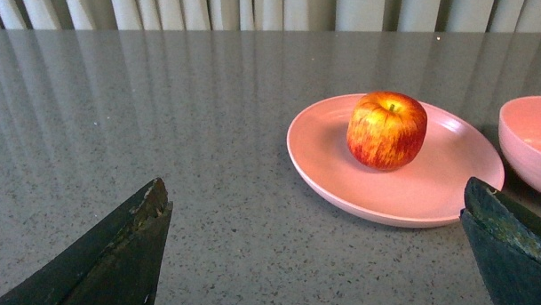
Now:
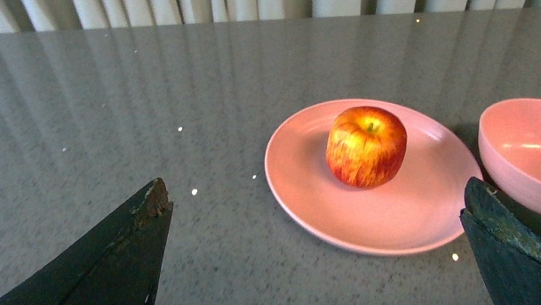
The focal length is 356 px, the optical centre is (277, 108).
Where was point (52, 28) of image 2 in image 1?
[90, 28]
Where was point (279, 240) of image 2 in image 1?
[297, 210]
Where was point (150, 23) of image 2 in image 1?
[181, 28]
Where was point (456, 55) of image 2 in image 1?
[476, 68]
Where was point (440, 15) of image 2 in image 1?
[460, 35]
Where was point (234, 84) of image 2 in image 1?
[258, 80]
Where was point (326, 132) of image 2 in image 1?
[346, 121]
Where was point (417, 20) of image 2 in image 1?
[438, 38]
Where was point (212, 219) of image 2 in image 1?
[233, 188]
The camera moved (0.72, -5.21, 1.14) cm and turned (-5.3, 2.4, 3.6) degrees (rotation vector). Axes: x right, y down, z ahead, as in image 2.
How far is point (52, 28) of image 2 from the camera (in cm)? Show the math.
In image 1: (90, 28)
Lens distortion: small
Corrected for the turn = (90, 28) rotated by (5.3, -2.4, -3.6) degrees = (60, 3)
Disparity in y = 3 − 28 = -25 px
Pixels from centre = 3 − 108 = -105 px
Depth = (focal length × move down − pixels from centre × move ahead) / disparity = (356 × (-5.21) − (-105) × 1.14) / (-25) = (-1854.76 − (-119.7)) / (-25) = -1735.06 / (-25) = 69.4 cm
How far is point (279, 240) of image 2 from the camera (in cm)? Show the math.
In image 1: (297, 210)
Lens distortion: small
Corrected for the turn = (297, 210) rotated by (5.3, -2.4, -3.6) degrees = (287, 174)
Disparity in y = 174 − 240 = -66 px
Pixels from centre = 174 − 108 = 66 px
Depth = (focal length × move down − pixels from centre × move ahead) / disparity = (356 × (-5.21) − 66 × 1.14) / (-66) = (-1854.76 − 75.24) / (-66) = -1930 / (-66) = 29.2 cm
